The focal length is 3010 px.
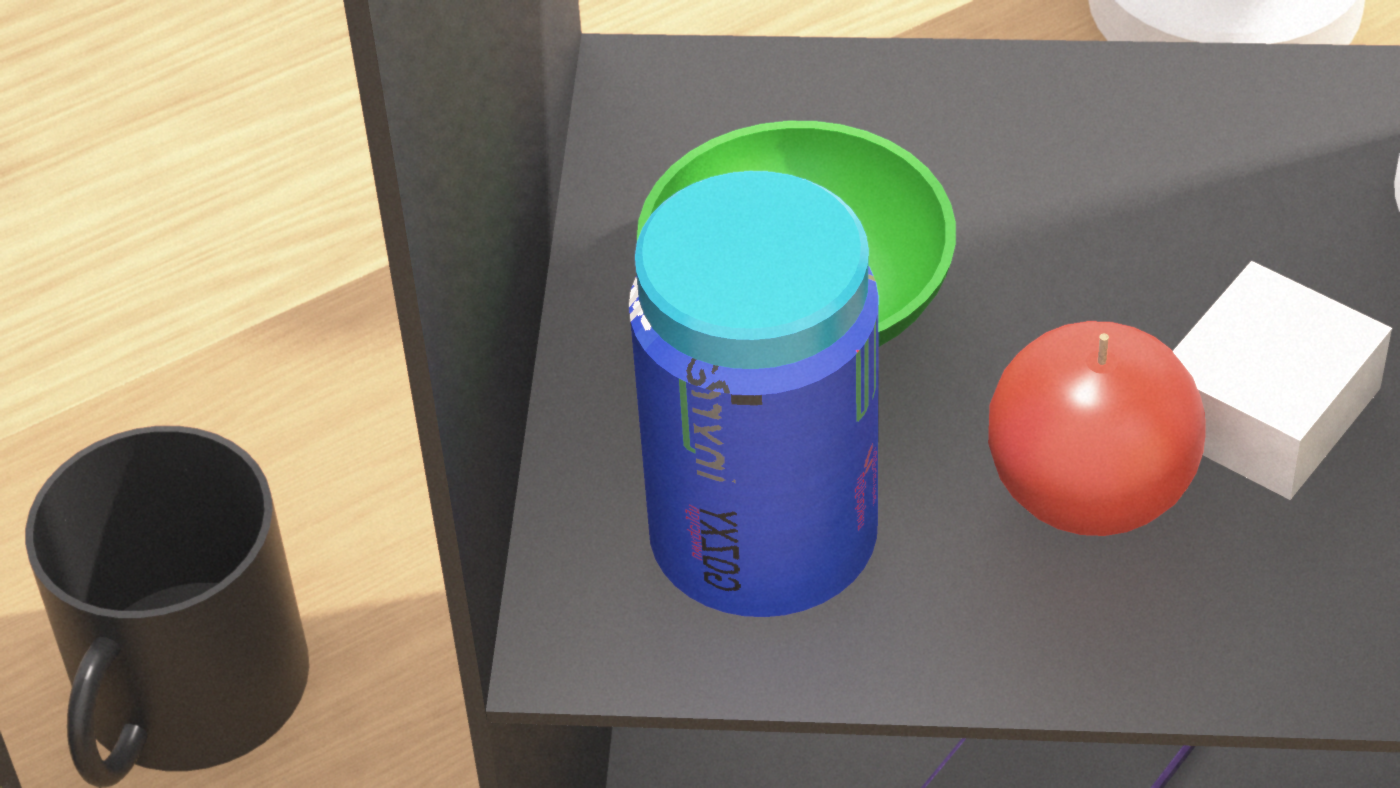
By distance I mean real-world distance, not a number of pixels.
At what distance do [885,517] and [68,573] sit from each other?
421 millimetres

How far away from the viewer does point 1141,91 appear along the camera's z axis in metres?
0.974

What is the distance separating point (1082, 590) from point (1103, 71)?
0.701 feet

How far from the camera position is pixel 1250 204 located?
938 mm

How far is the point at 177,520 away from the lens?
1183mm

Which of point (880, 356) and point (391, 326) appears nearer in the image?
point (880, 356)

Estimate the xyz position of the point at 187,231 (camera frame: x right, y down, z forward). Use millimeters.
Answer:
(-384, -122, 2256)

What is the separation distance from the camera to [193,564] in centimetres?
120.4

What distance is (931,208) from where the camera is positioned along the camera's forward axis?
0.911 m

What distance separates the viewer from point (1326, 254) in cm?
92.3

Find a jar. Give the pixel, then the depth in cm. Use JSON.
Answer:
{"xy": [757, 392], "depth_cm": 76.3}

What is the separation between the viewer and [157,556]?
1196mm

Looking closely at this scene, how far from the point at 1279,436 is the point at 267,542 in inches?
16.50

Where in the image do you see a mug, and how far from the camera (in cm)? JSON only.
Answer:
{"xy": [157, 553], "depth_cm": 119.5}

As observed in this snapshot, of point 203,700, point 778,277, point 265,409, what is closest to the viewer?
point 778,277

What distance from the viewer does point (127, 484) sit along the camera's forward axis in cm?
116.1

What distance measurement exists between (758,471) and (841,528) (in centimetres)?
4.2

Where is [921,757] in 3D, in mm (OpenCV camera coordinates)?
(84, 138, 1141)

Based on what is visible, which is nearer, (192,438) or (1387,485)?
(1387,485)
